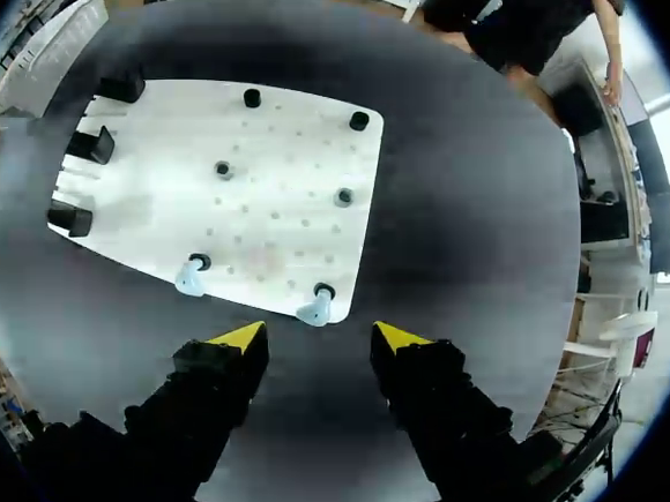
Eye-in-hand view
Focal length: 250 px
Is the board at (283,189) in front of the pale blue earbud at (315,308), as seen from the camera? Answer yes or no.
No
Where along the depth axis is the spot at pixel (385,114), counting from the camera? I need it in centimetres.
The depth is 17.6 cm.
Tell me the distance between the pale blue earbud at (315,308) and the spot at pixel (504,115). I need it in centimetres.
Around 29.9 cm, point to point.
What distance is the spot at pixel (276,205) from the camera at? I need it in centimetres.
It's roughly 15.3 cm from the lens.
From this vantage point, how far off is the spot at pixel (226,170)? I need it in centimetres.
It's roughly 13.8 cm from the lens.
the depth at the spot at pixel (158,180)? I need it in centimetres.
Estimated at 13.7 cm.
Distance from the board at (283,189) to the spot at pixel (226,170)? I need it in centimetres.
4.0 cm or so.
